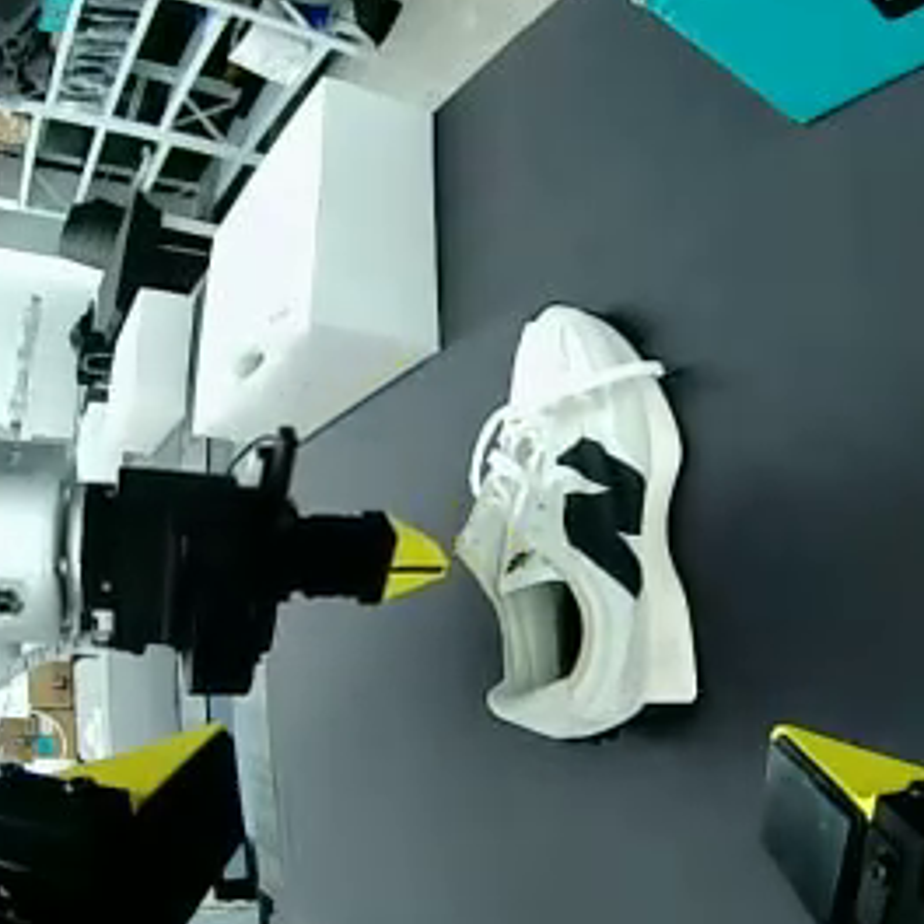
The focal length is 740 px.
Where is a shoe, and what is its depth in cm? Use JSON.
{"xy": [572, 470], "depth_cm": 44.3}
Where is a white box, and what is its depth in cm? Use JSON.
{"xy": [323, 257], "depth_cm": 63.3}
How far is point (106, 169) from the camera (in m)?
4.248
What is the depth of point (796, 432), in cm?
39.9
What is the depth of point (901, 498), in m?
0.343
